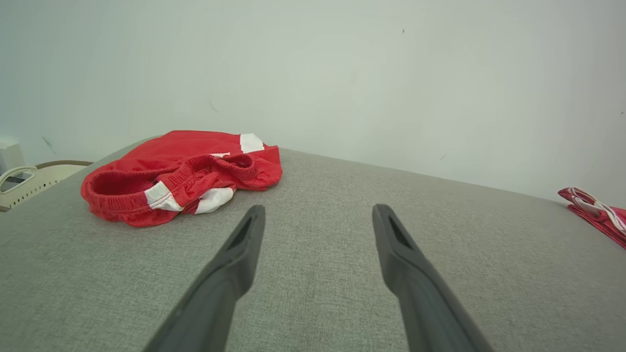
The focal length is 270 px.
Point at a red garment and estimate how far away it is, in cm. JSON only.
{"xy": [183, 170], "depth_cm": 26.5}
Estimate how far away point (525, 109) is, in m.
0.581
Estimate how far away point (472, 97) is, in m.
0.578
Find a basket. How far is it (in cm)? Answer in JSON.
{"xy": [50, 172], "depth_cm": 66.4}
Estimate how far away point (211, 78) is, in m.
0.592
